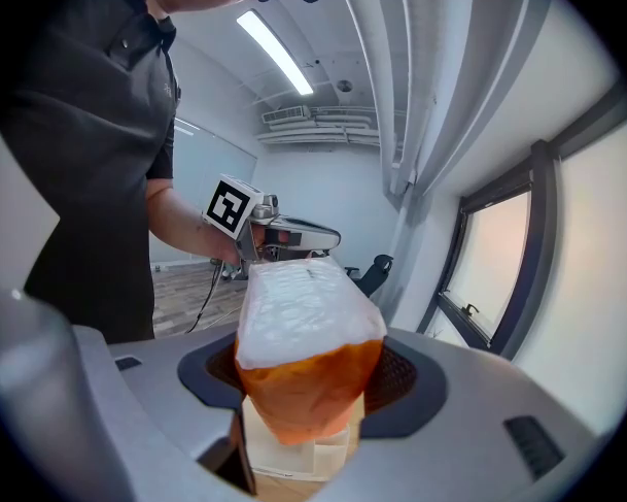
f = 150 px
1. Say how far point (297, 135) is from point (231, 258).
(A) 3.2 m
(B) 1.6 m
(A)
2. How much is the distance from point (363, 212) to point (425, 257)?
(A) 2.7 m
(B) 1.5 m
(B)
3. I want to know how far point (425, 257) is from the camera.
(A) 0.6 m
(B) 1.2 m
(C) 0.3 m
(B)
4. From the camera's point of view, is point (270, 175) or point (297, 135) farther away?
(A) point (270, 175)
(B) point (297, 135)
(A)
5. Please identify which of point (282, 163) and point (231, 258) is nearest the camera.
(A) point (282, 163)
(B) point (231, 258)
(B)
